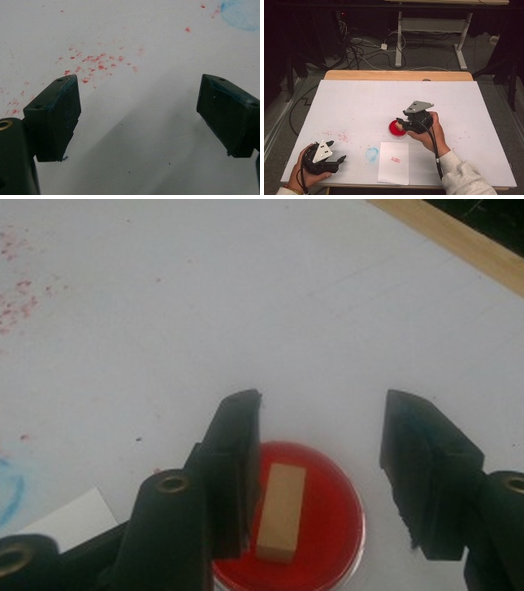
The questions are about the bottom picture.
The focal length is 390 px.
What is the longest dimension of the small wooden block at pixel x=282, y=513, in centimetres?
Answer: Approx. 3.8 centimetres
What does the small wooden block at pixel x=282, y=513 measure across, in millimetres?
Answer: Approx. 14 millimetres
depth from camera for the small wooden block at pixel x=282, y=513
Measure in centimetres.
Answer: Approx. 14.9 centimetres
